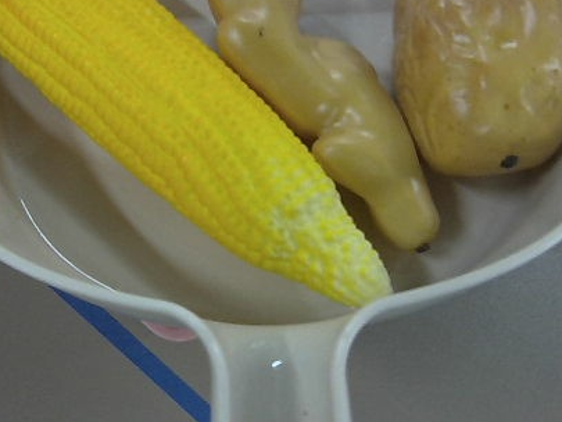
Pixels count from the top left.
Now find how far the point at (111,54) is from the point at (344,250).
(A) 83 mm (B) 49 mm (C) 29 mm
A
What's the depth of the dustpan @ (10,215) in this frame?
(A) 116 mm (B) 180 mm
B
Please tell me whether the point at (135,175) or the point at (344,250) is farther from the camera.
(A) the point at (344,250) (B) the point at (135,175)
B
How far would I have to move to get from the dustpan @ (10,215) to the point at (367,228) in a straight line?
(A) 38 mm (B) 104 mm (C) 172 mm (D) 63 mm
B
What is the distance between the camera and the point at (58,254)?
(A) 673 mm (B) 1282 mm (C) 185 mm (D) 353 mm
C
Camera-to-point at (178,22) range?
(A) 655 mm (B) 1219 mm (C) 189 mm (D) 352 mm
C
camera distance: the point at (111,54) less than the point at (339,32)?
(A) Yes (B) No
A
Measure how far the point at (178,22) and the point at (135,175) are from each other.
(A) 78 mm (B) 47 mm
B
